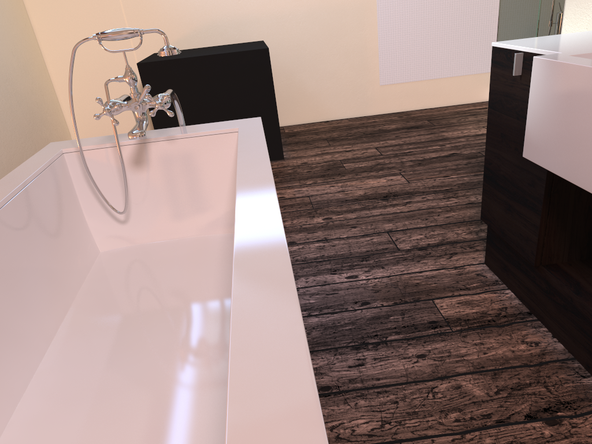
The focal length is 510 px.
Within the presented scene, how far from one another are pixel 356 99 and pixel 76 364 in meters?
3.97

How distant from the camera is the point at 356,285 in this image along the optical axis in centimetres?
205

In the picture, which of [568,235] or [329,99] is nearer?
[568,235]

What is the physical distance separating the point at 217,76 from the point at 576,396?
2.88 meters

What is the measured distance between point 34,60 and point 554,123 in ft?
13.5

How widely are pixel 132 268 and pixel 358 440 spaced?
0.92 metres

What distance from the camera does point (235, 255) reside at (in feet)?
2.94

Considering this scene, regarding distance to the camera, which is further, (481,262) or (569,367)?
(481,262)

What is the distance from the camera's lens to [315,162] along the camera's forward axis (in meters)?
3.63

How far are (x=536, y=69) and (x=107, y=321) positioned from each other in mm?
1334

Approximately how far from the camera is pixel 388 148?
3.76m

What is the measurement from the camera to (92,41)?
429cm

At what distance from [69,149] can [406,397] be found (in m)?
1.40

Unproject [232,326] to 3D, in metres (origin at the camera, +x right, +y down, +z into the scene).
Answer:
(-0.09, 0.11, 0.70)

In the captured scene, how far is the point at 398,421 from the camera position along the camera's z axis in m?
1.40

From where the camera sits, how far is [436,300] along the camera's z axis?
1.90m

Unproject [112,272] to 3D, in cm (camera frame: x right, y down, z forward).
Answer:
(-62, 10, 172)

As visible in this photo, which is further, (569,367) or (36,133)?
(36,133)

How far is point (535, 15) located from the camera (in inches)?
156

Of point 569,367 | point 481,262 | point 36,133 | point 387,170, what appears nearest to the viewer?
point 569,367

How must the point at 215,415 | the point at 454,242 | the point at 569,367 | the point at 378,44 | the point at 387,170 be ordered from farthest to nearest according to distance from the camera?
the point at 378,44, the point at 387,170, the point at 454,242, the point at 569,367, the point at 215,415

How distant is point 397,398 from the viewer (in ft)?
4.85

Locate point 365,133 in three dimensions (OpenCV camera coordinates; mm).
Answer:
(572, -893, 4208)
